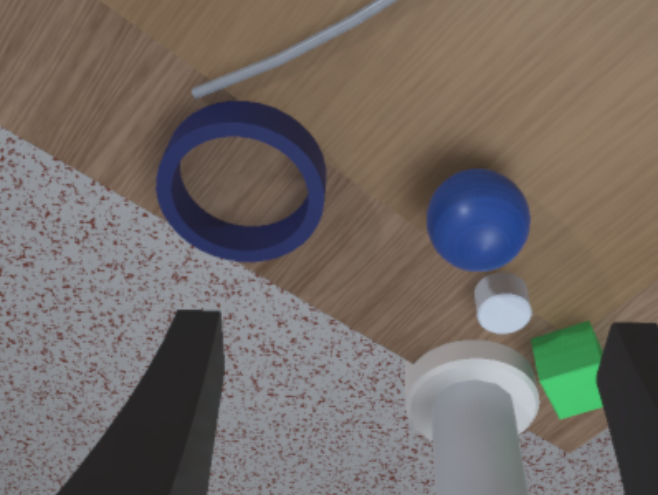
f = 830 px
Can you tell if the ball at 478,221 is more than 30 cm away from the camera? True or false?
true
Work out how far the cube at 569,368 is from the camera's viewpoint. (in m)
0.509 m
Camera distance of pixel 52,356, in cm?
182.4 cm
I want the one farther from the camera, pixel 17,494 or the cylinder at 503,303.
pixel 17,494
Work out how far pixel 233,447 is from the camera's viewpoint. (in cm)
198.4 cm
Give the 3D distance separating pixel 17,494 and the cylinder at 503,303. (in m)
1.964 m
